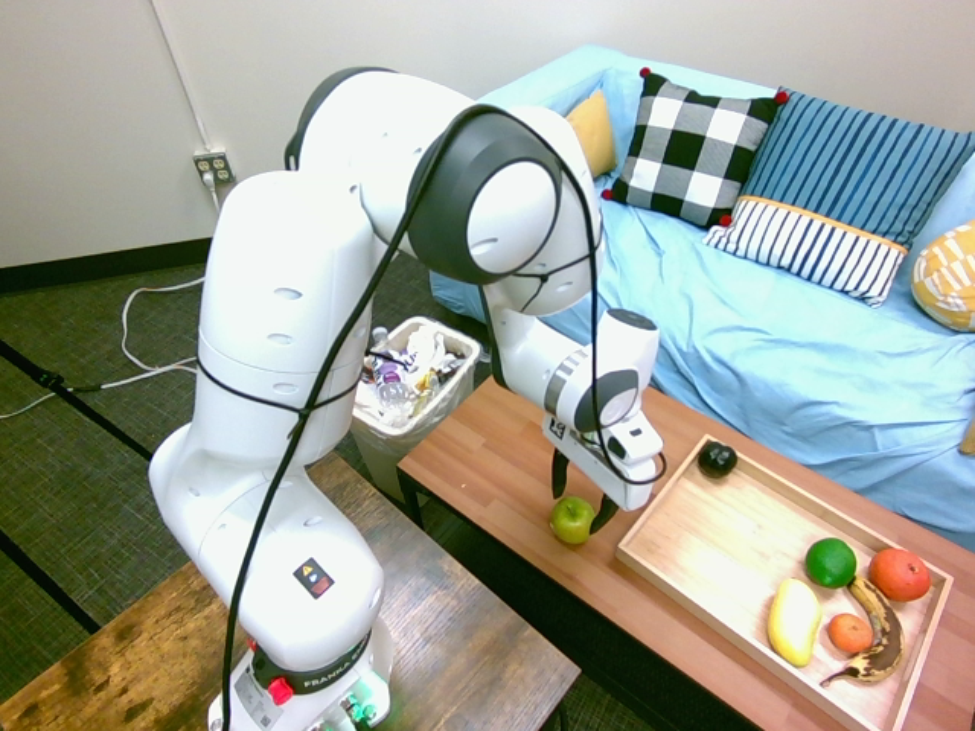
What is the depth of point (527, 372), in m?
0.754
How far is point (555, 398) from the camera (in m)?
0.732
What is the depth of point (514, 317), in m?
0.706
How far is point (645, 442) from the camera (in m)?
0.807
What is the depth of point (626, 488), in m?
0.819
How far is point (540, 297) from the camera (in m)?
0.556
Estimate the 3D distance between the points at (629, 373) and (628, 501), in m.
0.195
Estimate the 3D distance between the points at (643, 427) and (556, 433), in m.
0.152
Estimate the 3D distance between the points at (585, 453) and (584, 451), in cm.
0.4
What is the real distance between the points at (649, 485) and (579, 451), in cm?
11.6
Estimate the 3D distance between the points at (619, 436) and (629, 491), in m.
0.077
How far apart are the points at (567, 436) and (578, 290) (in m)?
0.402
